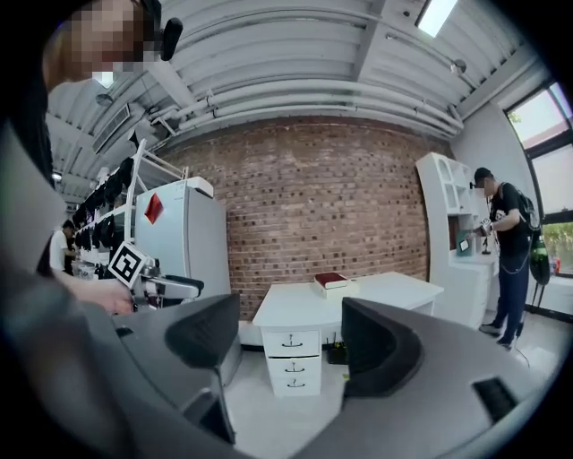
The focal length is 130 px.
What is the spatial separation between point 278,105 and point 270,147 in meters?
0.487

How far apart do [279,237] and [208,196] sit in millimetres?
686

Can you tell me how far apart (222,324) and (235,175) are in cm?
145.5

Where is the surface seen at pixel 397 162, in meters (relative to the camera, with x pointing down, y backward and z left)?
(-0.791, -1.236, -1.277)

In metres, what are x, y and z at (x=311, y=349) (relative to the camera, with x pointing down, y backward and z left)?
(0.684, -0.625, -0.132)

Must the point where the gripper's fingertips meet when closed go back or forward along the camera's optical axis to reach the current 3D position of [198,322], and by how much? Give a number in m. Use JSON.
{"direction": "back", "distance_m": 0.055}

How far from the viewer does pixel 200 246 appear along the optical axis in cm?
79.2

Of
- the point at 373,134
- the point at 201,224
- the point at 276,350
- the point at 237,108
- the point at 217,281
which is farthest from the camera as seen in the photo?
the point at 373,134

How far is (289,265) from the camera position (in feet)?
3.958

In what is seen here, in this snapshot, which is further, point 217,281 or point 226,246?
point 226,246

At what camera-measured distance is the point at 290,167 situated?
4.156 feet

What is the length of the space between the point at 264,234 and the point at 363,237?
94.4 cm

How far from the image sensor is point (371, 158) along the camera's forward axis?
124.7 cm

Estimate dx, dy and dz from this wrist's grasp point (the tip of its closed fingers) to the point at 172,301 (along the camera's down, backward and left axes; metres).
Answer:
(0.105, -0.118, 0.249)

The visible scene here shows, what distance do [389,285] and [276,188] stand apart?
1278mm

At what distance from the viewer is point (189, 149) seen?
1.352m

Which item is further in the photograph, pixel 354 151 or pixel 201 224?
pixel 354 151

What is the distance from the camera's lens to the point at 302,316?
0.649 m

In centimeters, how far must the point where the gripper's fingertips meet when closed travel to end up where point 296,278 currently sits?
116.0

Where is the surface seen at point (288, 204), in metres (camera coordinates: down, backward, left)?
(-0.235, -1.242, -0.006)

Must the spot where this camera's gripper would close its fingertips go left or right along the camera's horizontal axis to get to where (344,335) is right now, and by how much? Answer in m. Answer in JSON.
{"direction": "right", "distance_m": 0.045}

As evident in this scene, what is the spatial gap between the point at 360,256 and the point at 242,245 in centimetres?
112.8

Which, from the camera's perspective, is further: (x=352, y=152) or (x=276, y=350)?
(x=352, y=152)

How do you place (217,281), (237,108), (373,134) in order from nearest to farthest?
(217,281) < (237,108) < (373,134)

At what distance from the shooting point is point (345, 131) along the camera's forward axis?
1281 mm

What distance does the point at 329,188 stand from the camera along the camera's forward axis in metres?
1.238

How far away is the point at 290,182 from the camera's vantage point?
1256mm
